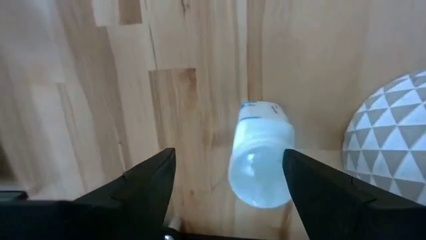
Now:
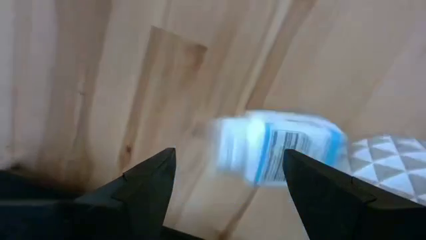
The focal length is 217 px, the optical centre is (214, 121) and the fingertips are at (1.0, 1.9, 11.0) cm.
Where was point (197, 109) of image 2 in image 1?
[208, 122]
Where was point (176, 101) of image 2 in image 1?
[189, 121]
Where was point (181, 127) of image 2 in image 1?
[202, 142]
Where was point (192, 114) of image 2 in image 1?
[207, 128]
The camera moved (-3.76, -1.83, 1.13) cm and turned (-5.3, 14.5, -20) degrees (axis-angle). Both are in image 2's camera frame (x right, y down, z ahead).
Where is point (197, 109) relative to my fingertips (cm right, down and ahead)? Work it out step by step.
In image 1: (208, 122)
Lens distortion: small
With the camera's turn undone = (208, 122) rotated by (5.3, -14.5, 20) degrees = (156, 90)
Parallax in x = 156 - 197 = -41 px
Pixels from centre = 156 - 214 = -58 px
Depth = (focal length * move right - pixels from centre * move ahead) / parallax = (217 * (-3.76) - (-58) * 1.13) / (-41) = (-815.92 - (-65.54)) / (-41) = -750.38 / (-41) = 18.3 cm
Right of the camera = (x - centre x) * depth / focal length = (197 - 214) * 18.3 / 217 = -1.4 cm
Down from the camera = (y - centre y) * depth / focal length = (109 - 121) * 18.3 / 217 = -1.0 cm
Offset = (right, down, depth) - fingertips = (-1.4, -1.0, 18.3) - (1.0, 1.9, 11.0) = (-2.4, -2.9, 7.3) cm
Between the fingers? no
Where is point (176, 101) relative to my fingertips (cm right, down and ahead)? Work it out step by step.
In image 1: (189, 121)
Lens distortion: small
With the camera's turn undone = (189, 121) rotated by (5.3, -14.5, 20) degrees = (136, 81)
Parallax in x = 136 - 176 = -40 px
Pixels from centre = 136 - 214 = -78 px
Depth = (focal length * move right - pixels from centre * move ahead) / parallax = (217 * (-3.76) - (-78) * 1.13) / (-40) = (-815.92 - (-88.14)) / (-40) = -727.78 / (-40) = 18.2 cm
Right of the camera = (x - centre x) * depth / focal length = (176 - 214) * 18.2 / 217 = -3.2 cm
Down from the camera = (y - centre y) * depth / focal length = (101 - 121) * 18.2 / 217 = -1.7 cm
Offset = (right, down, depth) - fingertips = (-3.2, -1.7, 18.2) - (1.0, 1.9, 11.0) = (-4.2, -3.6, 7.2) cm
Between the fingers? no
